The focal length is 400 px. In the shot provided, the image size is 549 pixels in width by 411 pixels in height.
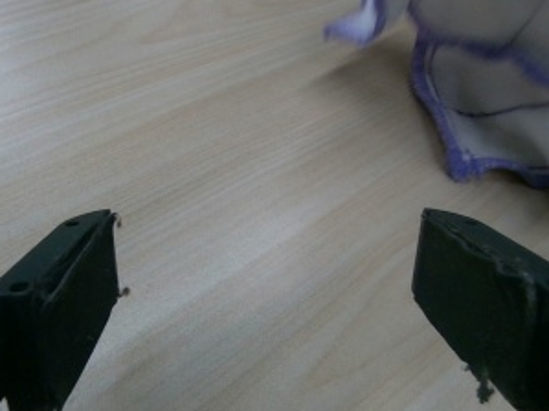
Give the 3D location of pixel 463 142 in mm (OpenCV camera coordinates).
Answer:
(89, -30, 198)

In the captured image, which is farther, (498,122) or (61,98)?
(498,122)

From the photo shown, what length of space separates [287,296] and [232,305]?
2.0 centimetres

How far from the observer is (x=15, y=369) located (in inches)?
2.44

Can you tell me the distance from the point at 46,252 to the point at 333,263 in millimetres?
103

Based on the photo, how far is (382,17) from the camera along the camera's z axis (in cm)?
18.7

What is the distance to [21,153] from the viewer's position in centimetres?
15.0

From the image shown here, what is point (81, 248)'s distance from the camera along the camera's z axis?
0.255 feet

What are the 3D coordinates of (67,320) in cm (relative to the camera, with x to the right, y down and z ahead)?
(-3.8, 2.1, 7.0)

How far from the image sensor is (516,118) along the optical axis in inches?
7.39

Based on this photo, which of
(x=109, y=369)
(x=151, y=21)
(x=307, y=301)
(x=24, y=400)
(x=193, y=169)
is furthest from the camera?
(x=151, y=21)

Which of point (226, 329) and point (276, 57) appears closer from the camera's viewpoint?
point (226, 329)

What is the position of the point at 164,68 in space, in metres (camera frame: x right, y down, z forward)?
(-0.055, -0.069, 0.194)

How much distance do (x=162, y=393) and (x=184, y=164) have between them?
0.288 feet

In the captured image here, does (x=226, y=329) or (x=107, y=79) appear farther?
(x=107, y=79)

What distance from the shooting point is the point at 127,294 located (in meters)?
0.127

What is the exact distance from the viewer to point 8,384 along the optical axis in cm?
6.2

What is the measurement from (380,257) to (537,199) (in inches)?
3.48

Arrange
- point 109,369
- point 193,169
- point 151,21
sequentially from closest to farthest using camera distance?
point 109,369, point 193,169, point 151,21

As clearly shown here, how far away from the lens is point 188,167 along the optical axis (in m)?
0.162

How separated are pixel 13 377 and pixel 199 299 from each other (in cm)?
7.2

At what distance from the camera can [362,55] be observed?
0.232 m

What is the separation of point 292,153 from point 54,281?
12.7 centimetres
